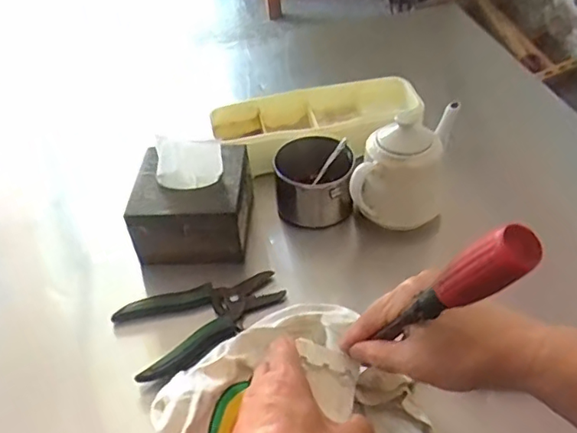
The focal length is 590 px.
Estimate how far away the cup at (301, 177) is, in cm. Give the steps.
Edge pixels: (314, 136), (314, 229)
Physical size: about 10.8 cm
Size in the image = 229 - 136 = 93 px
Distance from the camera = focal length * physical size / size in the image = 590 * 10.8 / 93 = 68.5 cm
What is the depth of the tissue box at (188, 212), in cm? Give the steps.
Edge pixels: (126, 205), (252, 204)
Physical size: about 13.7 cm
Size in the image = sqrt((252 - 126)^2 + (205 - 204)^2) = 126 px
Distance from the camera = focal length * physical size / size in the image = 590 * 13.7 / 126 = 64.2 cm
